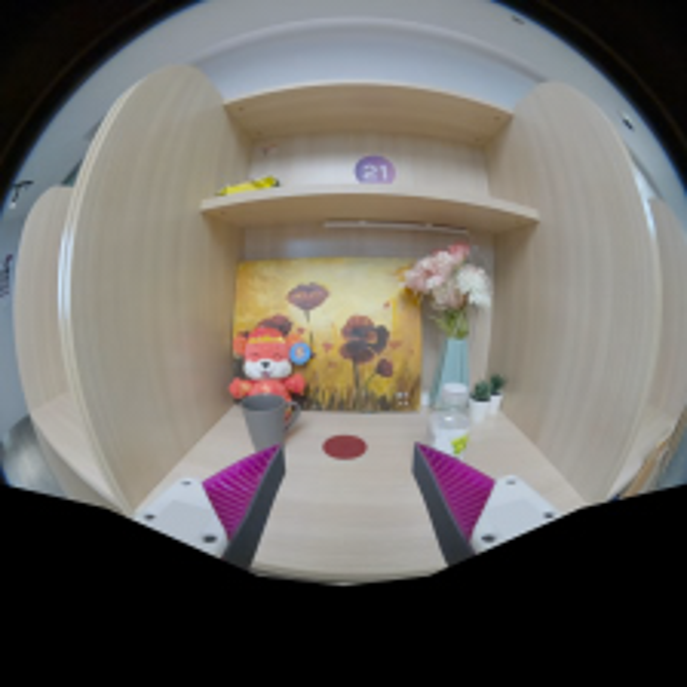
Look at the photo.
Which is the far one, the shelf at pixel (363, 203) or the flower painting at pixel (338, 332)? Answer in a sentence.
Of the shelf at pixel (363, 203) and the flower painting at pixel (338, 332), the camera is farther from the flower painting.
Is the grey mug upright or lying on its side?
The grey mug is standing upright.
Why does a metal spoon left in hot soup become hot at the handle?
Metal conducts heat well, so heat travels from the soup up through the spoon to the handle.
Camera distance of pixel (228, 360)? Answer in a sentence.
Pixel (228, 360) has a depth from the camera of 677 mm.
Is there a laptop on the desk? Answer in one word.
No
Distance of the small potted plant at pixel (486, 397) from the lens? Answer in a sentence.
The small potted plant at pixel (486, 397) appears at a camera distance of 594 mm.
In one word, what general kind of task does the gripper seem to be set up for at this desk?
Tidying
